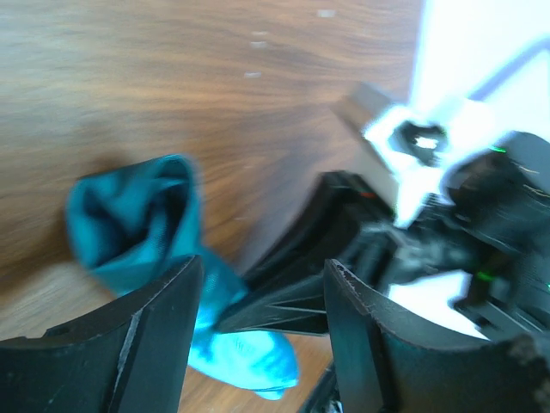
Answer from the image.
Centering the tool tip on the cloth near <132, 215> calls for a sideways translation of 5.3 centimeters left.
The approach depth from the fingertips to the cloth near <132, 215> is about 0.9 centimeters.
